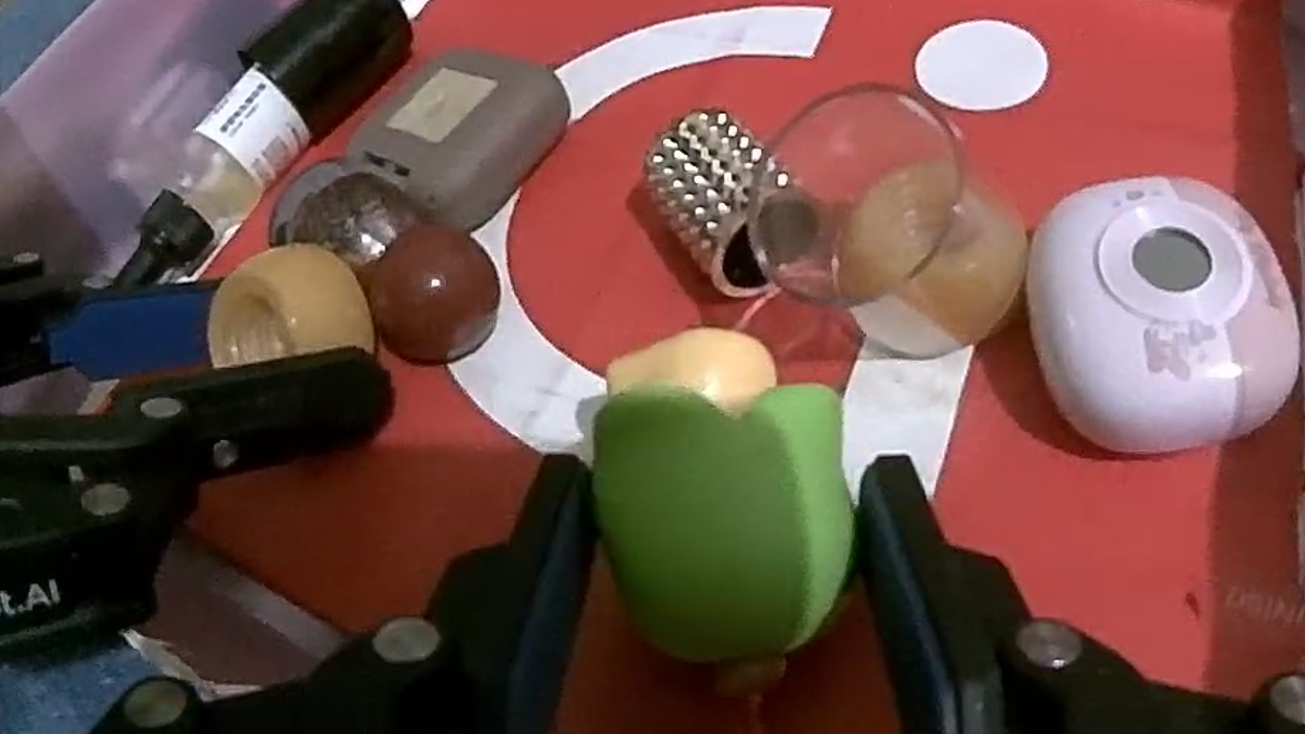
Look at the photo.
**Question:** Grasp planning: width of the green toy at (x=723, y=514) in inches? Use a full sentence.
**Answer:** The green toy at (x=723, y=514) measures 1.3 in across.

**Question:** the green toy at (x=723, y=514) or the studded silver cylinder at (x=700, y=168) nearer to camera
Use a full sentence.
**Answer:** Of the studded silver cylinder at (x=700, y=168) and the green toy at (x=723, y=514), the one nearer the lens is the green toy.

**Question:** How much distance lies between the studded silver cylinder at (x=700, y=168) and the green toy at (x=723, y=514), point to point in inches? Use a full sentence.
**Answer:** Measured point to point, the studded silver cylinder at (x=700, y=168) and the green toy at (x=723, y=514) are 3.1 in apart.

